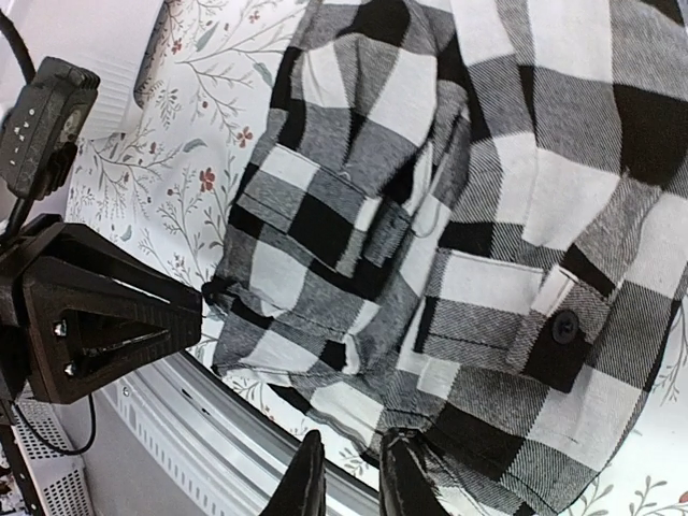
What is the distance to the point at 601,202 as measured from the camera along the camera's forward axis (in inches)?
4.65

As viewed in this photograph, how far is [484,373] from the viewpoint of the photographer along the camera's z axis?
14.0 centimetres

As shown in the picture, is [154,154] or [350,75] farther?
[154,154]

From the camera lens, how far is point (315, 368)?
177 millimetres

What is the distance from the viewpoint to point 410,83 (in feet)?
0.49

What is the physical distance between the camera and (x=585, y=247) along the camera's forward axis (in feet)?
0.37

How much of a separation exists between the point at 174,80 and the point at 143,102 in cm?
6.0

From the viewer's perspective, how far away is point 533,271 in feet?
0.43

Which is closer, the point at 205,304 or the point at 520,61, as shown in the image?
the point at 520,61

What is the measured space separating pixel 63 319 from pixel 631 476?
26.2cm

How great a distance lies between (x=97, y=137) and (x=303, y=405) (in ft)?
1.07

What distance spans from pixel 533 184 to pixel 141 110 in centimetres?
35.9

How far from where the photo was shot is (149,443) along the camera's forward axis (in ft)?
1.00

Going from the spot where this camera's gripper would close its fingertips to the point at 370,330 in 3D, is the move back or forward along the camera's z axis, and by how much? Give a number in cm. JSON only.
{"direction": "forward", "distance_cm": 6.7}

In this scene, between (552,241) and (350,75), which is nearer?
(552,241)

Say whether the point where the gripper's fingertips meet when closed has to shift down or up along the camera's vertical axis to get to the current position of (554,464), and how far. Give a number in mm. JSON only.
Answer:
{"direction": "down", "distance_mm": 30}

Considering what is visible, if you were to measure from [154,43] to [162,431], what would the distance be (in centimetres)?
40.2

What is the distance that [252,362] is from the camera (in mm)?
202

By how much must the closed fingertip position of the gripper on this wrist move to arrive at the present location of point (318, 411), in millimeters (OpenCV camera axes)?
(-16, 32, 95)

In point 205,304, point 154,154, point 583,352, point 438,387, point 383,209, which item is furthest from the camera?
point 154,154

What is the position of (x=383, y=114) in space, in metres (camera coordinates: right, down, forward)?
(0.017, -0.065, 0.160)

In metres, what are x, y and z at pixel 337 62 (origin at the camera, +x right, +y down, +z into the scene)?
(-0.005, -0.096, 0.165)

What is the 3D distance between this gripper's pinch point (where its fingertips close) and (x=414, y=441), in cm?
6.5

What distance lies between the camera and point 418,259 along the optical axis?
151 mm

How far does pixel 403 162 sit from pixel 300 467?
0.12 metres

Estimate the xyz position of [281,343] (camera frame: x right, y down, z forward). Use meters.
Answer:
(-0.035, 0.047, 0.193)

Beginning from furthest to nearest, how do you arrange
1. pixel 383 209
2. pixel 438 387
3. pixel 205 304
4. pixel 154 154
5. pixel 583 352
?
pixel 154 154, pixel 205 304, pixel 383 209, pixel 438 387, pixel 583 352
